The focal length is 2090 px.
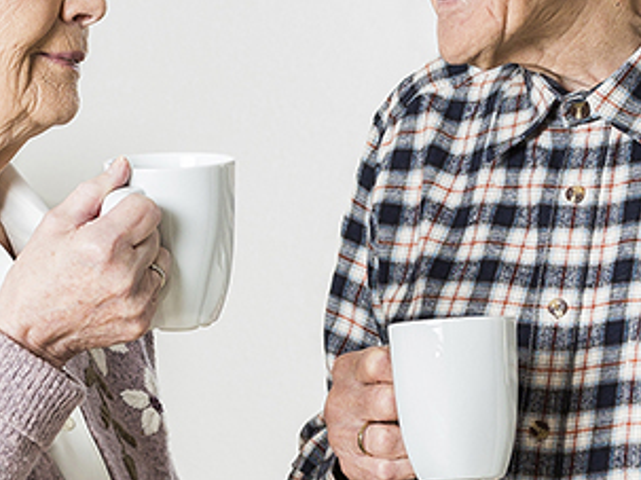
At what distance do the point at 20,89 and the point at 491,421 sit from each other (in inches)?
13.1

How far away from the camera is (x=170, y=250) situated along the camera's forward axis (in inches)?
41.4

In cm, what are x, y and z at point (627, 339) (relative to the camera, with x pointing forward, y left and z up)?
(129, -19, -6)

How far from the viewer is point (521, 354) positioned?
132 cm

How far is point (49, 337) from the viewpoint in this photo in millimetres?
1013

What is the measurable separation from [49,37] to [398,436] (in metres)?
0.31

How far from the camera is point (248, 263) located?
3176 millimetres

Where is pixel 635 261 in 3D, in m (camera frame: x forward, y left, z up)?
(1.30, -0.19, -0.01)

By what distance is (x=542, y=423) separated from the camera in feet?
4.25

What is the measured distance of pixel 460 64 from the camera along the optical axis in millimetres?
1371

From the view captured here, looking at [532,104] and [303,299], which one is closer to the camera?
[532,104]

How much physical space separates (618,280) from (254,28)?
1.93 meters

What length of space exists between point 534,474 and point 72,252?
0.41m

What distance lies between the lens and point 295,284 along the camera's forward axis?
3162mm

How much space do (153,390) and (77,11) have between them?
0.83 ft

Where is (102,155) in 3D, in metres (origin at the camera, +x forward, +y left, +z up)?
(3.29, 0.35, 0.13)

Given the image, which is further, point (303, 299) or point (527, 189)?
point (303, 299)

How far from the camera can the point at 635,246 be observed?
4.27 ft

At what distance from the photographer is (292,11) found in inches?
124

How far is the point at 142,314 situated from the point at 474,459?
0.20m
